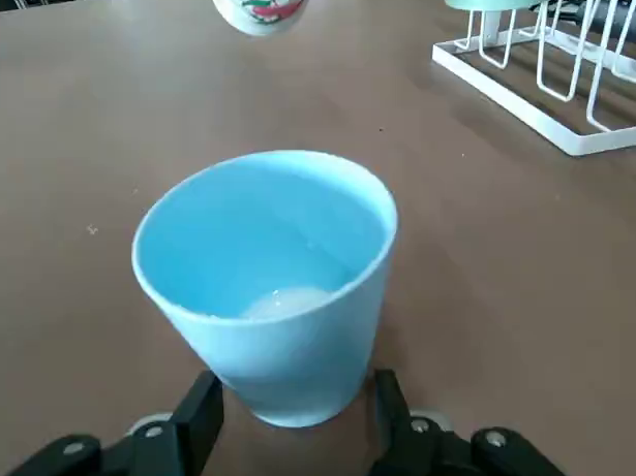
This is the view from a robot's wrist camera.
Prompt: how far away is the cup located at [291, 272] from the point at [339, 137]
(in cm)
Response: 18.6

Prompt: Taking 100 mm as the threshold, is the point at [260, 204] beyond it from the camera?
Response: Yep

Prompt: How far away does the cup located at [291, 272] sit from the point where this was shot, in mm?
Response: 168

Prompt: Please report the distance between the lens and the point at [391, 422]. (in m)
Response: 0.110

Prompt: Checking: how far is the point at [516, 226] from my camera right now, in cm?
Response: 22.7

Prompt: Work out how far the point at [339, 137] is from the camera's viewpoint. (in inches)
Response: 12.8

